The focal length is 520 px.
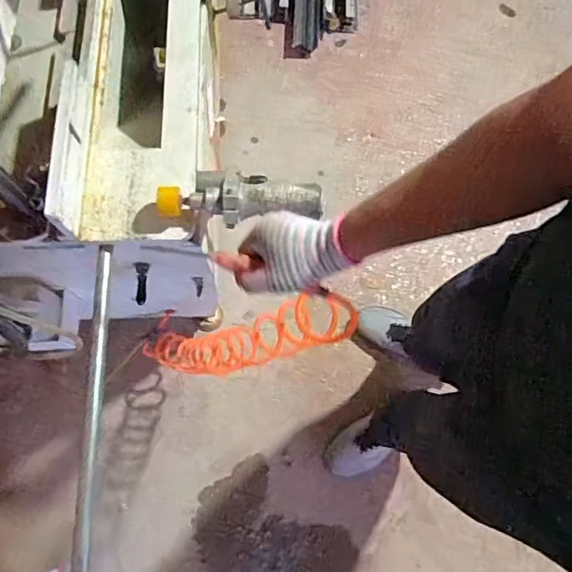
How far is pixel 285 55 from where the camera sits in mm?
1634

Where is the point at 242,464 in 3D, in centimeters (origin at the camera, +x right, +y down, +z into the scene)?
(-10.8, 42.4, 135.0)

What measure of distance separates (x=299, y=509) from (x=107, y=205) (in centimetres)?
91.7

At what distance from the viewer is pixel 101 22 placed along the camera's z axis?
758 mm

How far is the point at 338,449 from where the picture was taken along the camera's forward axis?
136.3 cm

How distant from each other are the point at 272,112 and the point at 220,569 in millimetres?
1222

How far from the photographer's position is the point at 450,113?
1605mm

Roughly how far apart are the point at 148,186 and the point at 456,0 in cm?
157.2

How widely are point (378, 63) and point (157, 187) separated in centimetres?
124.5

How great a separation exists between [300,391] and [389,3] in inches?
52.01

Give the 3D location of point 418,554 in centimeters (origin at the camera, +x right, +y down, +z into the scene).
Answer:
(29.9, 59.1, 127.9)

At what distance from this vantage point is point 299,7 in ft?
5.227

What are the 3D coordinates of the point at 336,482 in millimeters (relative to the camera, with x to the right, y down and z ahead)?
(121, 461, 1342)

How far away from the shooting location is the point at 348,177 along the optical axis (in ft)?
5.094

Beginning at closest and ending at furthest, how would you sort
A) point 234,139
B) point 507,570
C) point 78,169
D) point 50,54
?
point 78,169, point 50,54, point 507,570, point 234,139

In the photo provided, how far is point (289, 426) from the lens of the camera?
1.378m

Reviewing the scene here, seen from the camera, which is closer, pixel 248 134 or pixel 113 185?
pixel 113 185

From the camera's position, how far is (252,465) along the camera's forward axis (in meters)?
1.347

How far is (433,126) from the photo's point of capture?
1.592 meters

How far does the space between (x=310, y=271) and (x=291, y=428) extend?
2.949ft

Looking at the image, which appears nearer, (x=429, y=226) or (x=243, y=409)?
(x=429, y=226)

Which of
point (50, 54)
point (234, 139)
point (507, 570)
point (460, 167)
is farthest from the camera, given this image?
point (234, 139)

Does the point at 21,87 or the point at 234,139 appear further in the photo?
the point at 234,139
